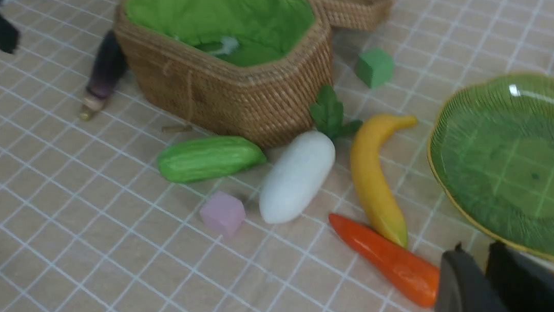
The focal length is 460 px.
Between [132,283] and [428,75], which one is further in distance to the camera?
[428,75]

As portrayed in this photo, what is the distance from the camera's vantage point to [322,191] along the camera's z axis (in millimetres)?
560

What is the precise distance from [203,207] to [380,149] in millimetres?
234

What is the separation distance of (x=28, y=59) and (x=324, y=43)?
0.533 m

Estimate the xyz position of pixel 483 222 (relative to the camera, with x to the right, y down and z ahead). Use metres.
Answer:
(0.223, 0.071, 0.493)

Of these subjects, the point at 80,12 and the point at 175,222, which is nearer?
the point at 175,222

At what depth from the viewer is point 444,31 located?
71.3 cm

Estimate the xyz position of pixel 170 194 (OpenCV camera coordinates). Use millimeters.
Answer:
(-133, 48, 586)

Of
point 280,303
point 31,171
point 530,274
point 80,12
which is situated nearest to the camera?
point 530,274

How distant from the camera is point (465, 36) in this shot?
2.294 feet

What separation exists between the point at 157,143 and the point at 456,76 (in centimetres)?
42.5

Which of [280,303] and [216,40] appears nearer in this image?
[280,303]

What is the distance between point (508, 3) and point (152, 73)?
1.825ft

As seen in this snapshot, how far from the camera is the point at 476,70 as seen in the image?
0.653m

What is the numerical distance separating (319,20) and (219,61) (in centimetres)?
12.5

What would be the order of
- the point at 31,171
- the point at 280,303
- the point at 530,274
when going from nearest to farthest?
the point at 530,274 < the point at 280,303 < the point at 31,171

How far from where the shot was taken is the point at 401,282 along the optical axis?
1.483ft

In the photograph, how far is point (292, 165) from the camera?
0.524 metres

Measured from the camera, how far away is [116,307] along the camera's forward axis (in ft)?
1.643

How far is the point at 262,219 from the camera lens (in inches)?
21.50

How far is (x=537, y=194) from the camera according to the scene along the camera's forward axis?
1.712 ft

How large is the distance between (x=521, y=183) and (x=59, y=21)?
78.9 centimetres

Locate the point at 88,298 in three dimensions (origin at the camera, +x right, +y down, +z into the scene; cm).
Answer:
(-20.5, 15.5, 51.2)
